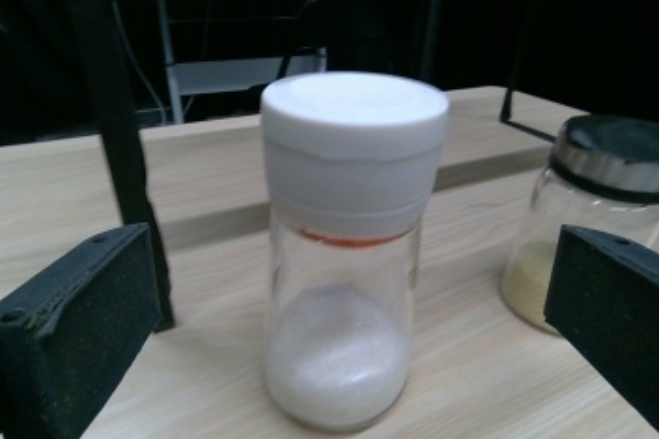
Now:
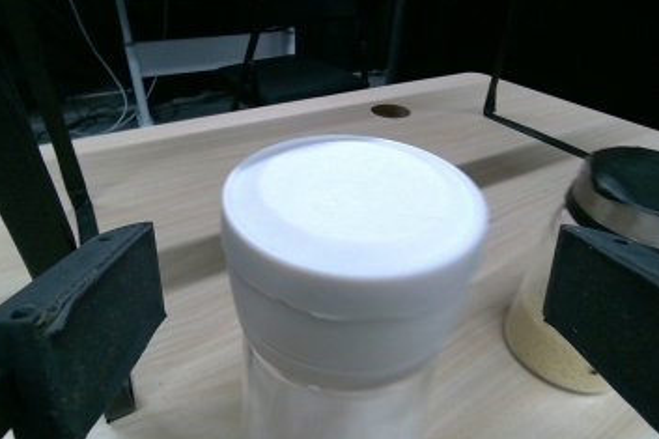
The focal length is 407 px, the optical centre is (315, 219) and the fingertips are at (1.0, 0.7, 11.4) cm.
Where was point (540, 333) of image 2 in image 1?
[529, 280]
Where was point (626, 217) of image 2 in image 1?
[596, 164]
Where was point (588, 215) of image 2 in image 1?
[566, 169]
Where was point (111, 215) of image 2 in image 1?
[158, 188]
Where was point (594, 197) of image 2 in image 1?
[568, 148]
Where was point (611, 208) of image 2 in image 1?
[581, 156]
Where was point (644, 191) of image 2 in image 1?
[609, 141]
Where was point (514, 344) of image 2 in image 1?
[508, 296]
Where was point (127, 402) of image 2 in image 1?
[168, 321]
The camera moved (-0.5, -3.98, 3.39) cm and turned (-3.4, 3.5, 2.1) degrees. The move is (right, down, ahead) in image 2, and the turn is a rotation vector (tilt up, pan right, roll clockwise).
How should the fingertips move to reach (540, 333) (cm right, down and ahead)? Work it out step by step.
Match in image 1: (529, 280)
Lens distortion: small
Without the rotation = (529, 280) rotated by (3.4, -3.5, -2.1) degrees = (499, 247)
Shift in y = 247 - 333 = -86 px
Pixels from centre = 247 - 219 = 28 px
Depth = (focal length × move down - pixels from centre × move ahead) / shift = (407 × (-3.98) - 28 × 3.39) / (-86) = (-1619.86 - 94.92) / (-86) = -1714.78 / (-86) = 19.9 cm
Right of the camera ≈ 11.1 cm
Down from the camera ≈ 5.7 cm
From the fingertips = (right, down, depth) - fingertips = (11.1, 5.7, 19.9) - (1.0, 0.7, 11.4) = (10.1, 5.0, 8.5) cm
Between the fingers? no
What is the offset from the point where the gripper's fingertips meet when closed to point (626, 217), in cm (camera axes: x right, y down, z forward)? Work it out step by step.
Match in image 1: (596, 164)
Lens distortion: small
Without the rotation = (596, 164) rotated by (3.4, -3.5, -2.1) degrees = (561, 132)
Shift in y = 132 - 217 = -85 px
Pixels from centre = 132 - 219 = -87 px
Depth = (focal length × move down - pixels from centre × move ahead) / shift = (407 × (-3.98) - (-87) × 3.39) / (-85) = (-1619.86 - (-294.93)) / (-85) = -1324.93 / (-85) = 15.6 cm
Right of the camera ≈ 12.1 cm
Down from the camera ≈ -0.1 cm
From the fingertips = (right, down, depth) - fingertips = (12.1, -0.1, 15.6) - (1.0, 0.7, 11.4) = (11.1, -0.8, 4.2) cm
Between the fingers? no
